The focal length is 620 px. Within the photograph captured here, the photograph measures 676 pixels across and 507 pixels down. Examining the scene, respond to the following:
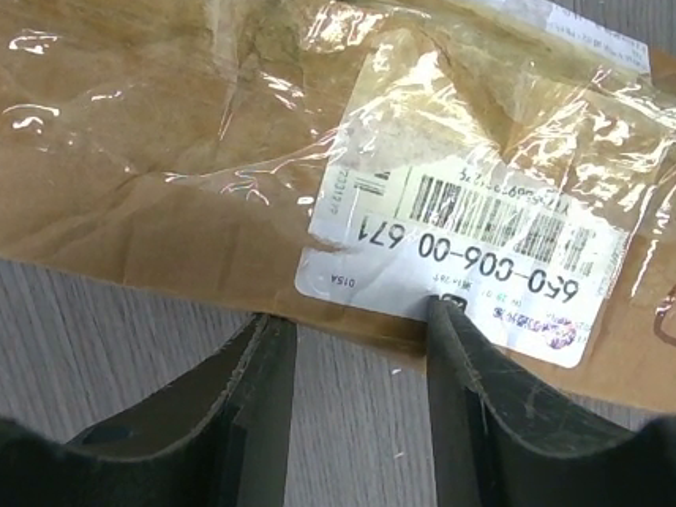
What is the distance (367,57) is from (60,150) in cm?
6.3

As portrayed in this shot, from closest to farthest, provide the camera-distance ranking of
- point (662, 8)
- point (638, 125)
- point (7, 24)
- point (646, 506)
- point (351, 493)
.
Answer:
point (646, 506)
point (7, 24)
point (638, 125)
point (662, 8)
point (351, 493)

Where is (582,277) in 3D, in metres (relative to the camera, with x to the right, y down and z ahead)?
(0.059, 0.006, 0.146)

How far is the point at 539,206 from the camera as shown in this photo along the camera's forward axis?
14.1 centimetres

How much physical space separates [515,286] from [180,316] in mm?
111

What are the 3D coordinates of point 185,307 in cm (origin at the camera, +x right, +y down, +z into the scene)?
(-4.9, 1.7, 20.5)

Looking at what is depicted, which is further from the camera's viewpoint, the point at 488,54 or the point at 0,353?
the point at 0,353

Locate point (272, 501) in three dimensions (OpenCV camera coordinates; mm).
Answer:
(-12, 45, 113)

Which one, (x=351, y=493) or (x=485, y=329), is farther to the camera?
(x=351, y=493)

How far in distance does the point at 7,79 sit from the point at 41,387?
0.12 metres

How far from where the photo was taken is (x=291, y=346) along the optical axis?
0.461ft

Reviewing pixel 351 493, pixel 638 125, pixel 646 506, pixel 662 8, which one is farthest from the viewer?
pixel 351 493

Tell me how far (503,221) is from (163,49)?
0.267ft

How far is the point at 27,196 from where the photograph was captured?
0.399ft

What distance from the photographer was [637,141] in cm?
13.8

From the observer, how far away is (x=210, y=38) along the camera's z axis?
120 mm

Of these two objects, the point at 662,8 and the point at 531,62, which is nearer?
the point at 531,62

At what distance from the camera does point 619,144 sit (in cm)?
13.8

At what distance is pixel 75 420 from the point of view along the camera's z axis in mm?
212

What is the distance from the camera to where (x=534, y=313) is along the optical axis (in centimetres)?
14.8

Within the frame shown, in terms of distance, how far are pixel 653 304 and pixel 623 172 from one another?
0.03m

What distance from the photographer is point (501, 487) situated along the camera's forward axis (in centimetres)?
6.6
